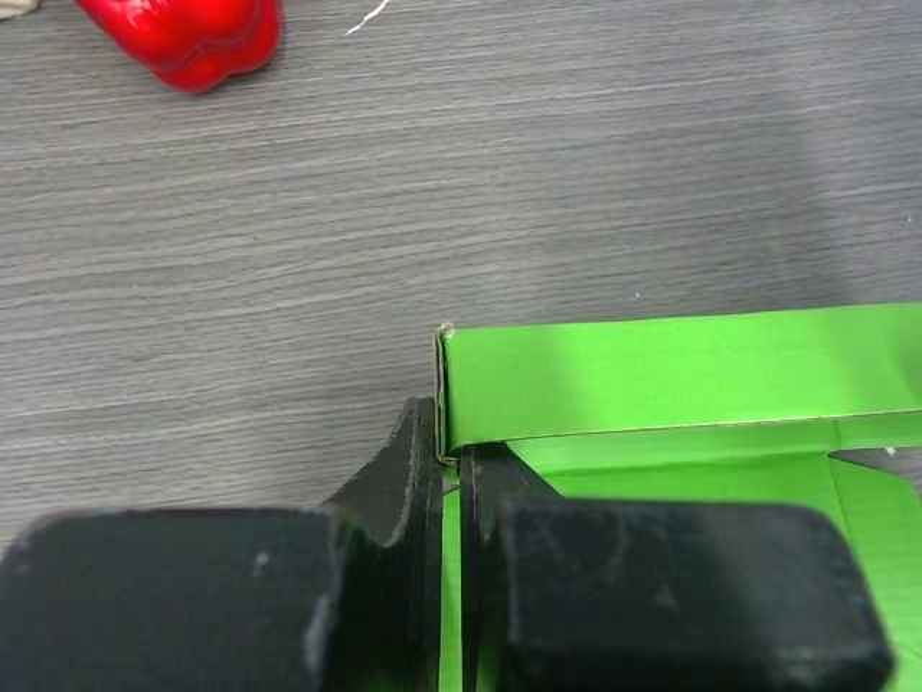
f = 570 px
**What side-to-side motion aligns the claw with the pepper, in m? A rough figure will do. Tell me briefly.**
0.08 m left or so.

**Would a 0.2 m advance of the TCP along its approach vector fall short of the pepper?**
No.

